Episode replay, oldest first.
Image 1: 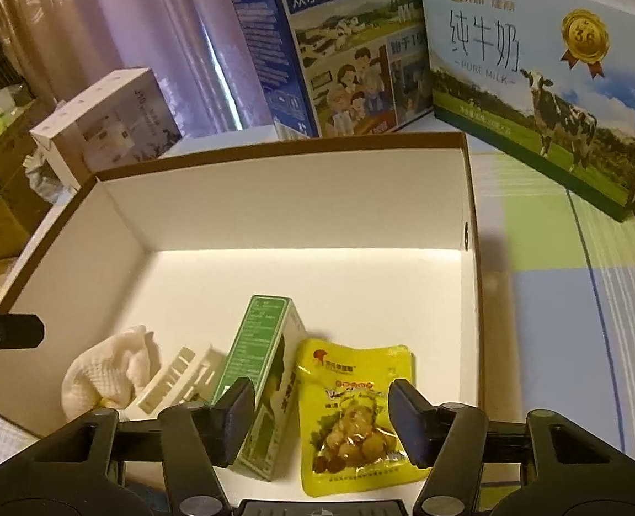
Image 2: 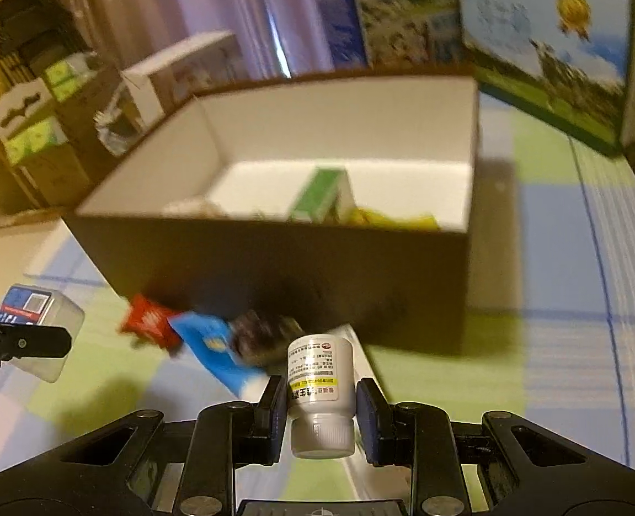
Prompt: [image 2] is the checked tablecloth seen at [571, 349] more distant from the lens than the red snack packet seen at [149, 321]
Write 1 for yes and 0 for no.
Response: 0

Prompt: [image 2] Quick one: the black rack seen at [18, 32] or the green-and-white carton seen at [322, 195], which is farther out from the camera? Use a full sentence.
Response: As for the green-and-white carton seen at [322, 195] and the black rack seen at [18, 32], the farther away is the black rack.

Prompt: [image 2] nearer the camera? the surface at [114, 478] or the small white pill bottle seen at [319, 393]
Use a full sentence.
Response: From the camera's viewpoint, the closer of the surface at [114, 478] and the small white pill bottle seen at [319, 393] is the surface at [114, 478].

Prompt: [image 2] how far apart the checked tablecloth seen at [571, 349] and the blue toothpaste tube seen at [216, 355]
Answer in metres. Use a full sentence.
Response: The segment joining the checked tablecloth seen at [571, 349] and the blue toothpaste tube seen at [216, 355] has a length of 0.271 m.

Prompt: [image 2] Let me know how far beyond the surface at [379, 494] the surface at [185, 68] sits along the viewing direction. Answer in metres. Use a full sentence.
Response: How much farther the surface at [185, 68] is than the surface at [379, 494] from the camera: 0.418 m.

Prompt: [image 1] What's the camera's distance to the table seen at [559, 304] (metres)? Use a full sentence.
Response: The table seen at [559, 304] sits 0.288 m from the camera.

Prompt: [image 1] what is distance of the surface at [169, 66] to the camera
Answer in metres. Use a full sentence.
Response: The estimated depth of the surface at [169, 66] from the camera is 1.347 m.

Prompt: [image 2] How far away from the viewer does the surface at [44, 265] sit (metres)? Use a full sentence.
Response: The estimated depth of the surface at [44, 265] from the camera is 0.504 m.

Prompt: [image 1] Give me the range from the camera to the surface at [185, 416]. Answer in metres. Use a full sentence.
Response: In camera coordinates, the surface at [185, 416] has a depth of 0.086 m.

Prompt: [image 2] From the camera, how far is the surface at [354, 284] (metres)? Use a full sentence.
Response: The distance between the camera and the surface at [354, 284] comes out to 0.254 m.

